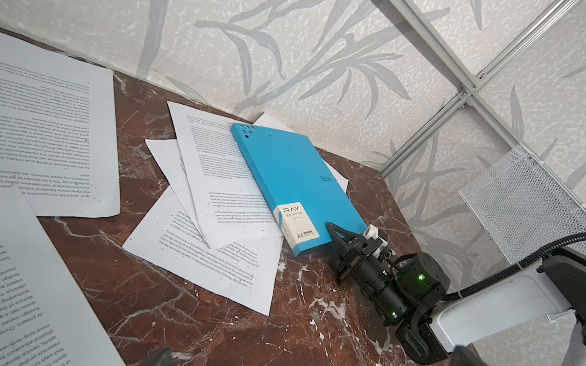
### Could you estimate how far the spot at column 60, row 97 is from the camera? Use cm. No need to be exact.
Approx. 44 centimeters.

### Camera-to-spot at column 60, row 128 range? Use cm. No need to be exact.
Approx. 41 centimeters.

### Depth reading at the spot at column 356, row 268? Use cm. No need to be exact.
Approx. 49 centimeters.

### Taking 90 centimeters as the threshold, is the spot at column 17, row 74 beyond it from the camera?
No.

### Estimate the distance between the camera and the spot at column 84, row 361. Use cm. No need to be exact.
Approx. 27 centimeters.

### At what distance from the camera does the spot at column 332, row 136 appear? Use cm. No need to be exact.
Approx. 87 centimeters.

